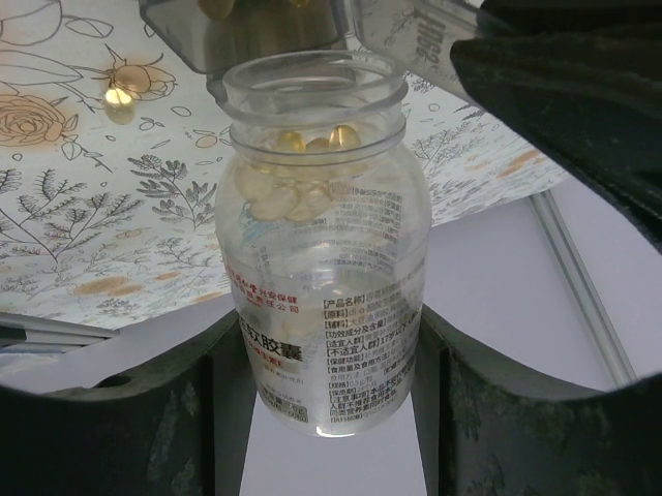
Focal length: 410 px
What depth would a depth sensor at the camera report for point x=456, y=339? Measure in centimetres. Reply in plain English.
The depth of point x=456, y=339 is 9.8 cm.
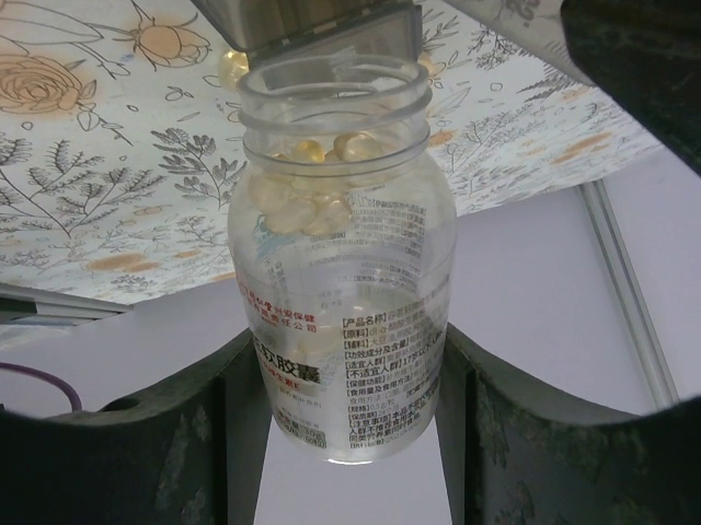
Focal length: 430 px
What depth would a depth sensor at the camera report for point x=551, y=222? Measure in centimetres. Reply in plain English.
The depth of point x=551, y=222 is 69.5 cm.
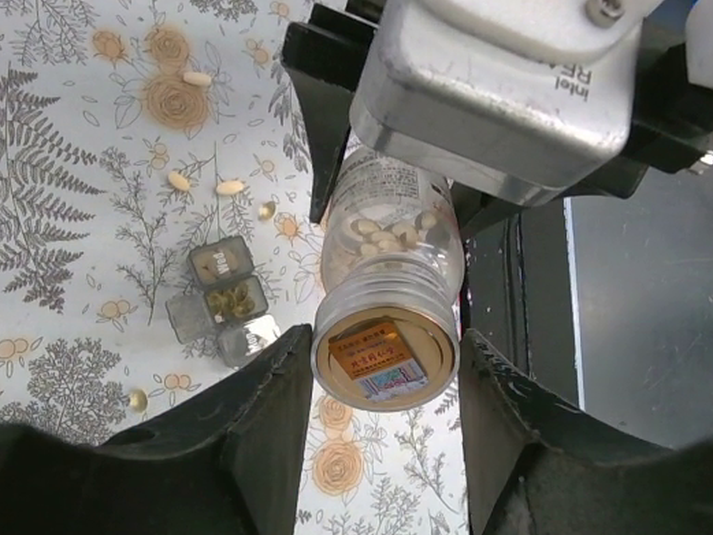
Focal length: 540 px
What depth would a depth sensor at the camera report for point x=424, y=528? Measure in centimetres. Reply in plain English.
The depth of point x=424, y=528 is 41.5 cm.
